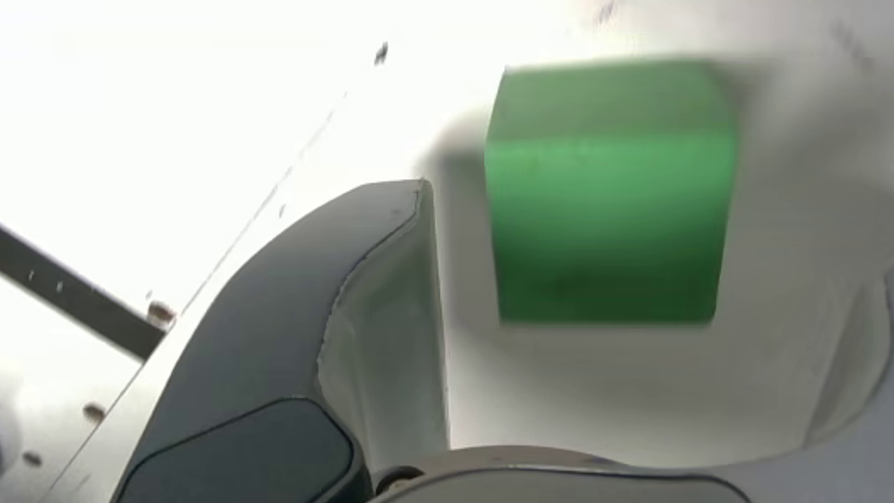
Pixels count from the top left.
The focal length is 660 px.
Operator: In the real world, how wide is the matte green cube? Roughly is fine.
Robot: 40 millimeters.
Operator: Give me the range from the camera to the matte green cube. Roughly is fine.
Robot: 110 millimeters.
